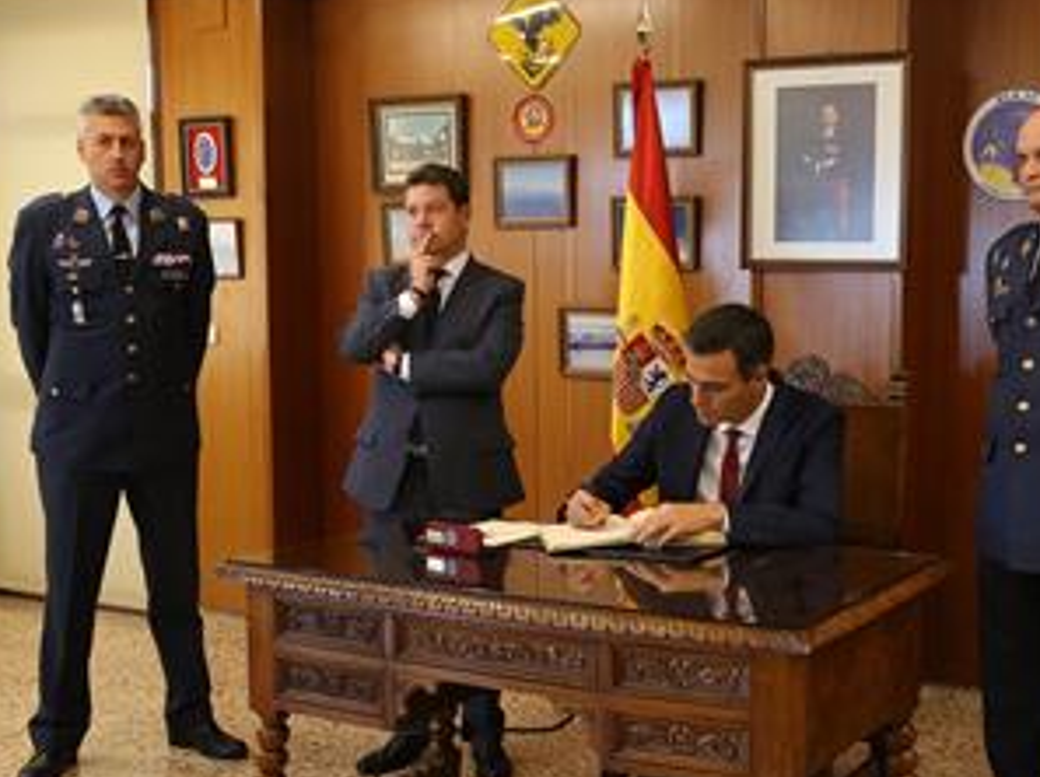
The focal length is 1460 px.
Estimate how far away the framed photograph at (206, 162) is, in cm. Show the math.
Edge pixels: (206, 115), (206, 198)
True size ≈ 27.9 cm
Size in the image = 198 − 115 = 83 px
Depth = focal length × true size ÷ size in the image = 1460 × 27.9 ÷ 83 = 490.8 cm
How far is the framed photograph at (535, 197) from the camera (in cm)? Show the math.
Edge pixels: (494, 192), (576, 192)
True size ≈ 26.4 cm
Size in the image = 576 − 494 = 82 px
Depth = focal length × true size ÷ size in the image = 1460 × 26.4 ÷ 82 = 470.0 cm
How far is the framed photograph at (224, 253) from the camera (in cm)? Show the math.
Edge pixels: (225, 218), (227, 280)
True size ≈ 21.1 cm
Size in the image = √((227 − 225)² + (280 − 218)²) = 62 px
Depth = focal length × true size ÷ size in the image = 1460 × 21.1 ÷ 62 = 496.9 cm
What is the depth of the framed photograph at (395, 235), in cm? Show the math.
Edge pixels: (394, 202), (397, 261)
True size ≈ 19.8 cm
Size in the image = √((397 − 394)² + (261 − 202)²) = 59 px
Depth = focal length × true size ÷ size in the image = 1460 × 19.8 ÷ 59 = 490.0 cm
